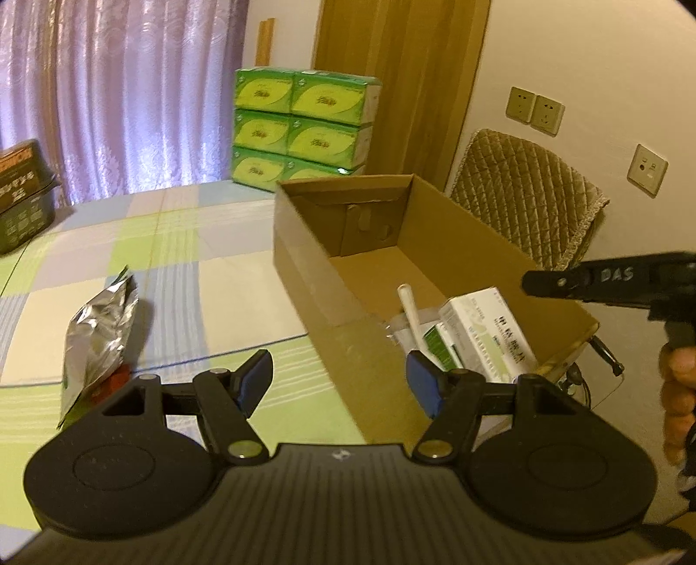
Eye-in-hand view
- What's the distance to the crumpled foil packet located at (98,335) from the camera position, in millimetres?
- 255 mm
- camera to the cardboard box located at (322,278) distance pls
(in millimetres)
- 278 mm
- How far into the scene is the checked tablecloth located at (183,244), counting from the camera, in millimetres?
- 459 mm
